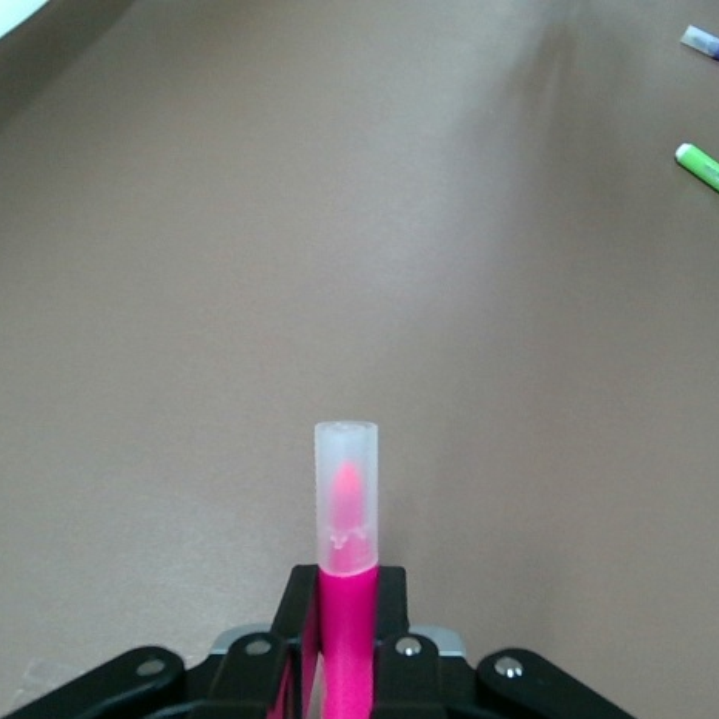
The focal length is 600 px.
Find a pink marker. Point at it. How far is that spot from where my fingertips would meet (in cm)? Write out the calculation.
Where the fingertips would meet: at (346, 603), depth ~ 16.4 cm
Pink marker: at (343, 443), depth ~ 13.9 cm
Ahead = object depth - fingertip depth = 13.9 - 16.4 = -2.5 cm
Right of the fingertips ~ 0.1 cm
Down from the fingertips ~ -4.7 cm
Distance = sqrt(ahead**2 + right**2 + down**2) = sqrt((-2.5)**2 + 0.1**2 + (-4.7)**2) = 5.3 cm
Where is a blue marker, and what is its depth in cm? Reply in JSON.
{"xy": [704, 42], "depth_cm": 58.4}
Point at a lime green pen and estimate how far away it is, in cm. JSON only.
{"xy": [690, 155], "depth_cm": 47.4}
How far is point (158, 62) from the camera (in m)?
0.446
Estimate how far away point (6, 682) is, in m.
0.238
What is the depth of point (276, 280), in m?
0.362
